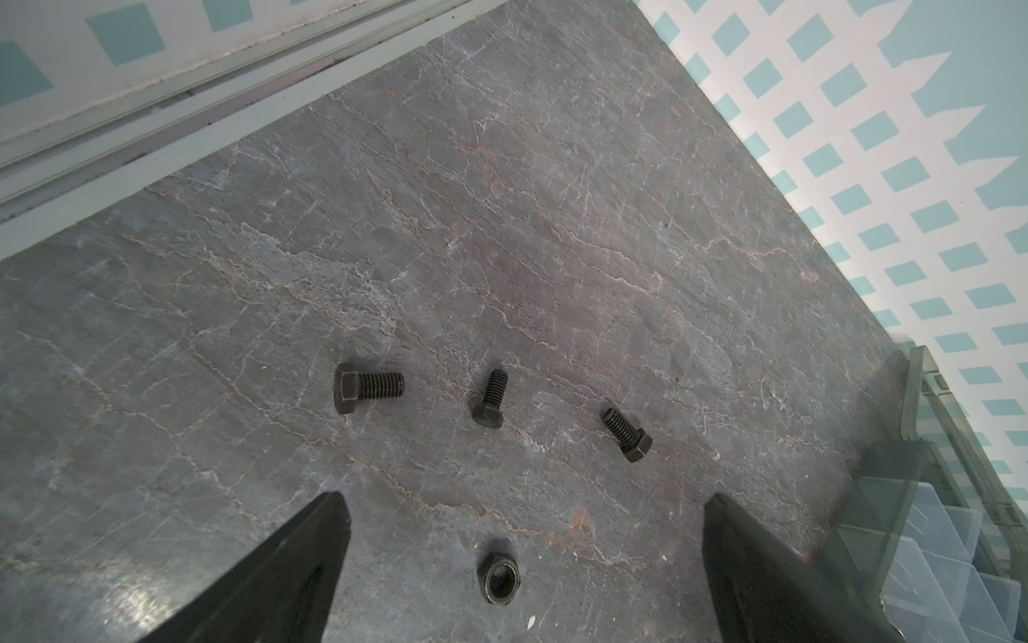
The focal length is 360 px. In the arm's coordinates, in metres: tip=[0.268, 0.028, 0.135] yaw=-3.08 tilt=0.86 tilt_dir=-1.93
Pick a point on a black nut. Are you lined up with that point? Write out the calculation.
Black nut: at (498, 570)
Going straight down, the gripper lands at: (421, 471)
Gap right in the image ≈ 0.046 m
Gap up in the image ≈ -0.051 m
Image right, in the arm's axes = (cos(yaw), sin(yaw)) = (cos(-3.08), sin(-3.08)) = (-0.998, -0.062)
Image up, in the arm's axes = (-sin(yaw), cos(yaw)) = (0.062, -0.998)
Move = gap right · image right + gap up · image up = 0.046 · (-0.998, -0.062) + (-0.051) · (0.062, -0.998) = (-0.049, 0.048) m
New position = tip + move = (0.268, 0.028) + (-0.049, 0.048) = (0.219, 0.076) m
Length of the move = √((-0.049)² + 0.048²) = 0.069 m
Lined up (within 0.02 m)? 0.069 ≥ 0.02, so no
